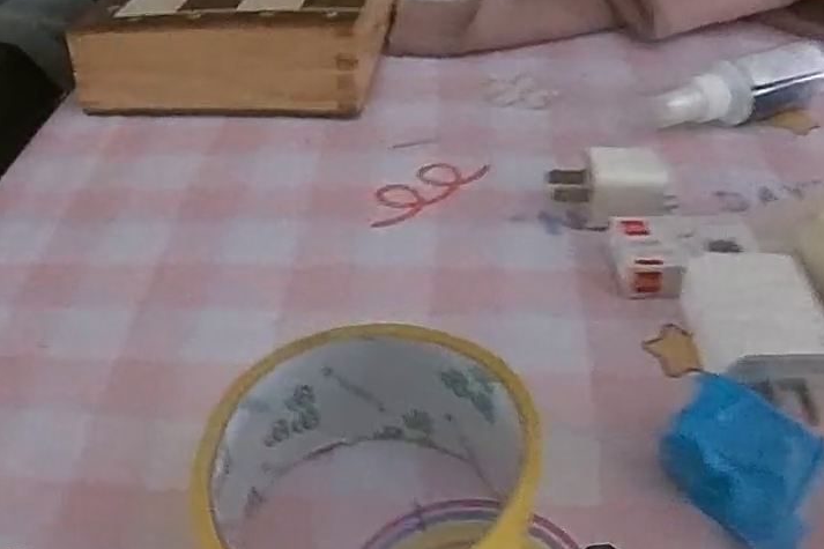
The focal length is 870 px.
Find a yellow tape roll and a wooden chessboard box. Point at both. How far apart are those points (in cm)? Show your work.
Yellow tape roll: pixel (354, 384), depth ~ 24.1 cm
Wooden chessboard box: pixel (264, 14), depth ~ 37.9 cm
Offset in the image plane ~ 16.9 cm
Depth offset = 37.9 - 24.1 = 13.8 cm
Total distance = sqrt(offset in the image plane**2 + depth offset**2) = sqrt(16.9**2 + 13.8**2) = 21.8 cm
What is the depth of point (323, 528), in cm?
23.6
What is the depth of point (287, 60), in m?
0.380
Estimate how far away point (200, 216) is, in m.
0.348
